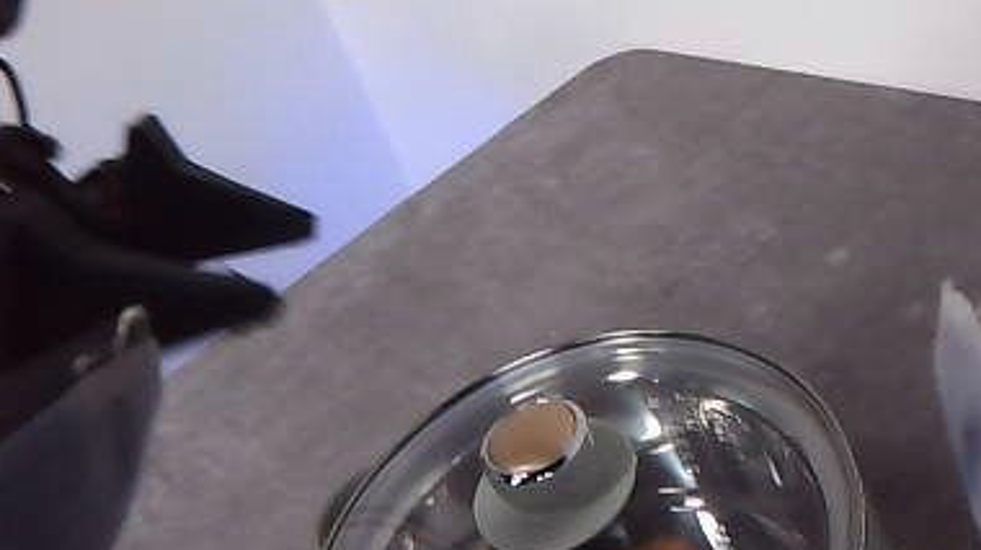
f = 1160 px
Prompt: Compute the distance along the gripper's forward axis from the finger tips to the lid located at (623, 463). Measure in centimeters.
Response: 25.3 centimeters

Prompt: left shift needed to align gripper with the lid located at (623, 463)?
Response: no

